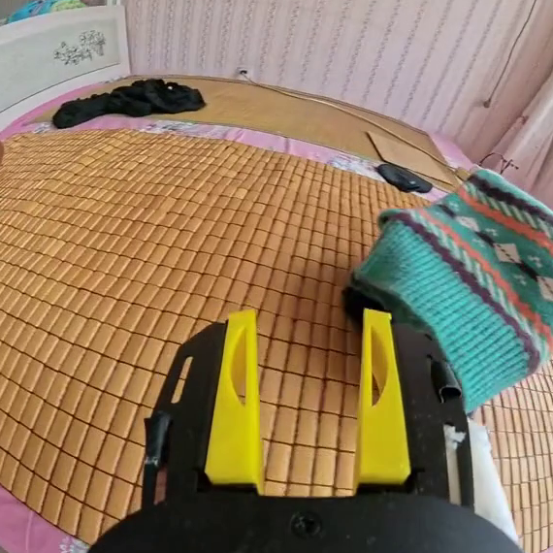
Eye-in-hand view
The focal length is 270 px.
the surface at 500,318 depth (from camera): 26.7 cm
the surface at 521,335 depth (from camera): 25.1 cm
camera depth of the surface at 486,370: 26.0 cm
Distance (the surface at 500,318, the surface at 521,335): 3.9 cm
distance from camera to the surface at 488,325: 27.0 cm
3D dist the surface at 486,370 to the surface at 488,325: 5.7 cm
